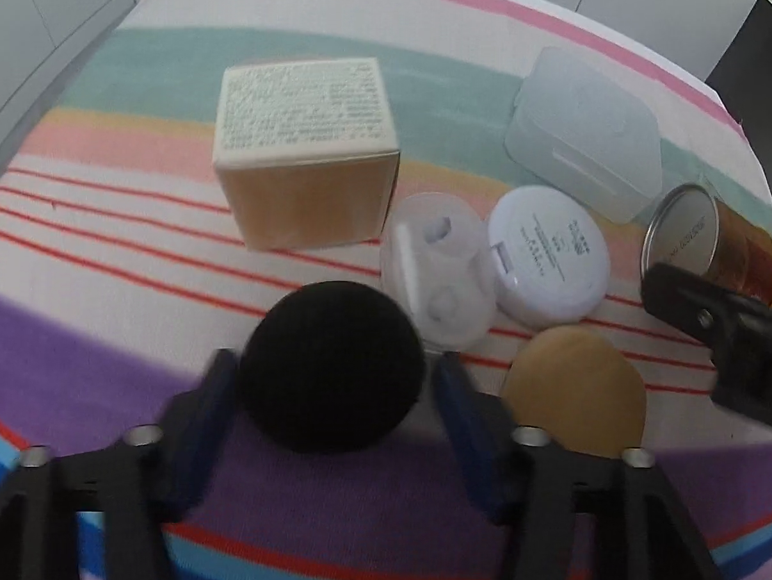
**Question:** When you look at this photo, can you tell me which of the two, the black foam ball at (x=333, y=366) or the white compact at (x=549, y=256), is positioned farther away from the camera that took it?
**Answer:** the white compact

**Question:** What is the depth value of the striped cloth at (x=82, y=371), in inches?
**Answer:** 4.7 in

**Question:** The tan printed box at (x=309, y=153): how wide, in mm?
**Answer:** 50 mm

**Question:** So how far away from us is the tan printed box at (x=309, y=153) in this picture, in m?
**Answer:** 0.100 m

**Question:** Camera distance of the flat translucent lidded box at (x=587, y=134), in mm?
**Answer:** 144 mm

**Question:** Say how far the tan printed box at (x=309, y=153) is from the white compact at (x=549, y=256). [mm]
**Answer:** 93 mm

